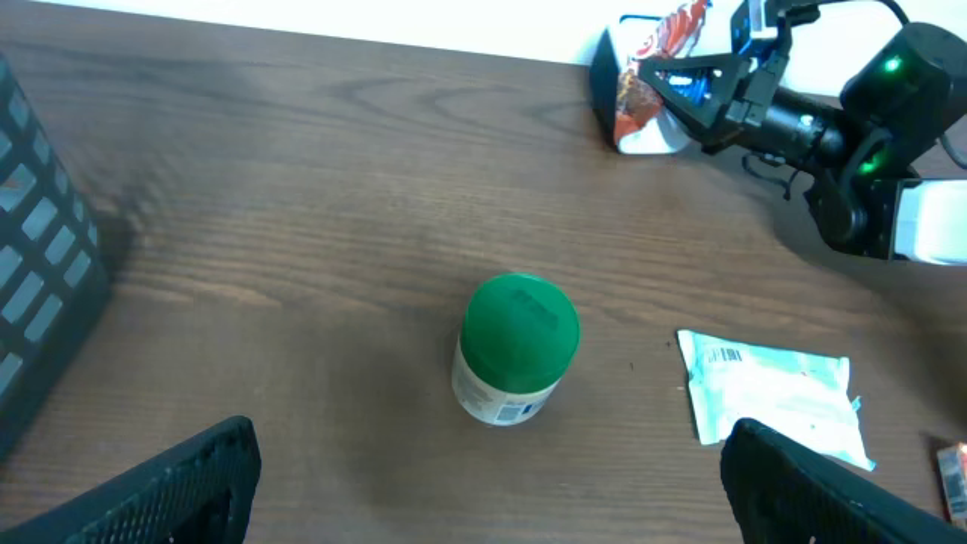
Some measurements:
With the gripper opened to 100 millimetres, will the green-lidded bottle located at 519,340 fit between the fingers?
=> yes
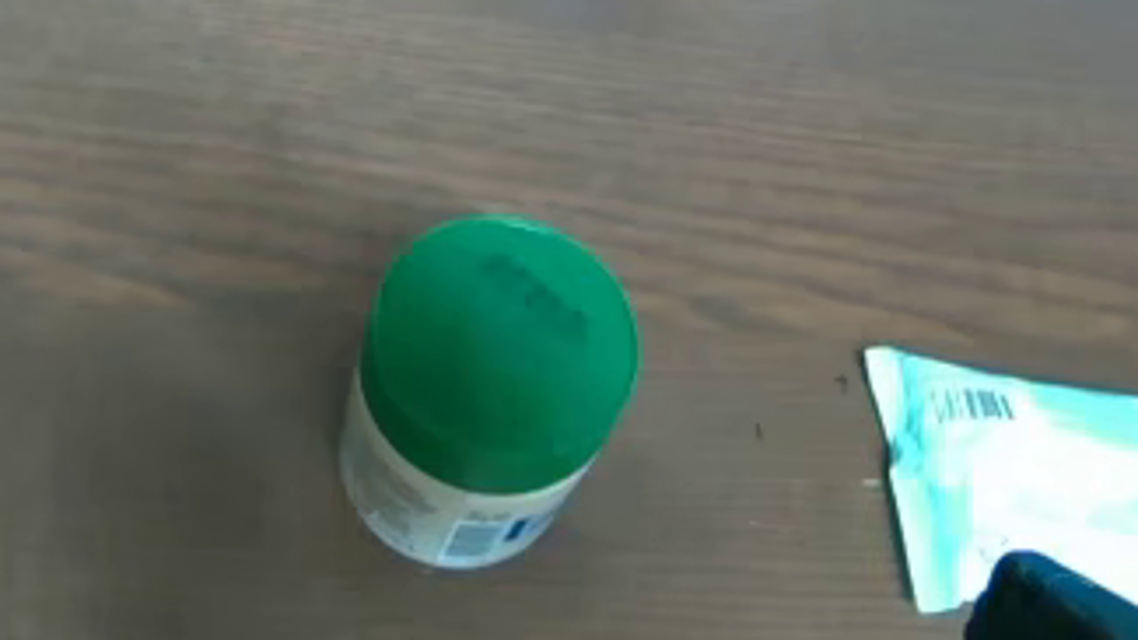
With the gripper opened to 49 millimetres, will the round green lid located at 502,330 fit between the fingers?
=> no
